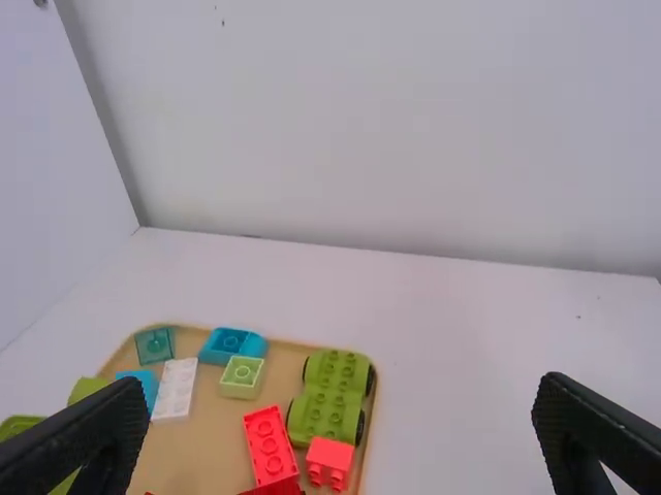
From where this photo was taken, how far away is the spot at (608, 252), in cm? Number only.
51.4

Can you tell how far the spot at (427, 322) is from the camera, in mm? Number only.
445

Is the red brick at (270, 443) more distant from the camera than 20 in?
no

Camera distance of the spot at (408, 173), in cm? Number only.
51.9

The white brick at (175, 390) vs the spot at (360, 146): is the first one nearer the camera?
yes

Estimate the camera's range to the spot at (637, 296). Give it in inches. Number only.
18.4

